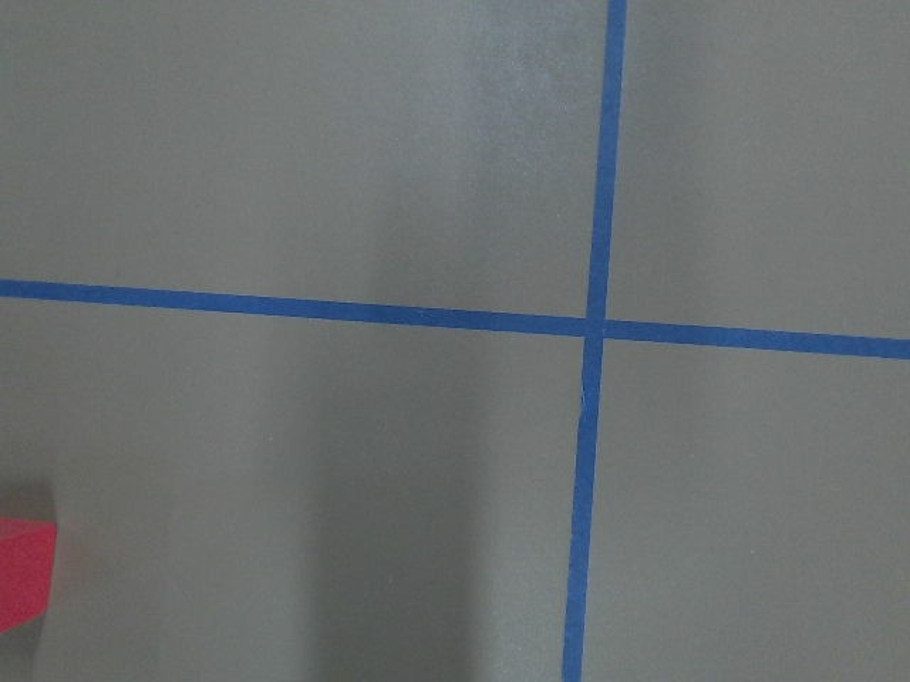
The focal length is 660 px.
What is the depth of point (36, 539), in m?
0.35
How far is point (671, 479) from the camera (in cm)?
34.3
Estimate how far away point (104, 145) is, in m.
0.38
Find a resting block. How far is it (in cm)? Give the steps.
Pixel: (26, 540)
Edge pixels: (28, 520), (28, 620)
Span in the image = 620 - 520 = 100 px
Real span ~ 5.2 cm
Distance = focal length * real span / span in the image = 660 * 5.2 / 100 = 34.3 cm
